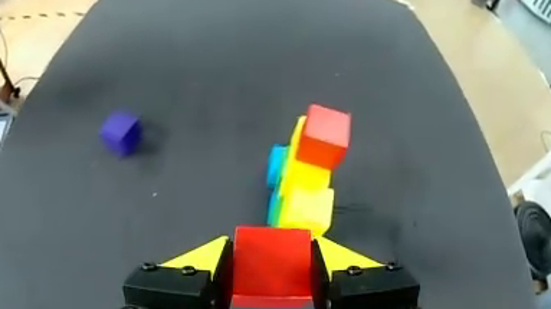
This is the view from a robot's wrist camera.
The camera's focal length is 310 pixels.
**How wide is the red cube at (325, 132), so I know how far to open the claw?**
1.2 inches.

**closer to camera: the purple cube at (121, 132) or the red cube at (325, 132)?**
The red cube.

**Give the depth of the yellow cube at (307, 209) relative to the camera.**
7.5 inches.

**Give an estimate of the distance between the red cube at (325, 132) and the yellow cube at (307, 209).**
2.0 inches.

